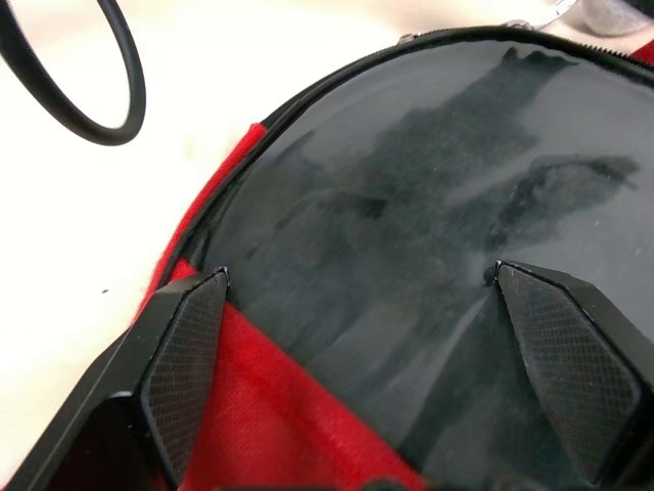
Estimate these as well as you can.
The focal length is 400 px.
camera-to-point at (286, 138) minus camera-to-point at (323, 359)?
A. 3.6 centimeters B. 6.8 centimeters
A
camera-to-point at (351, 119) minus camera-to-point at (599, 390)?
A. 2.9 centimeters B. 5.9 centimeters C. 1.4 centimeters D. 0.7 centimeters
B
camera-to-point at (369, 277) minus camera-to-point at (264, 463)?
2.6 centimeters
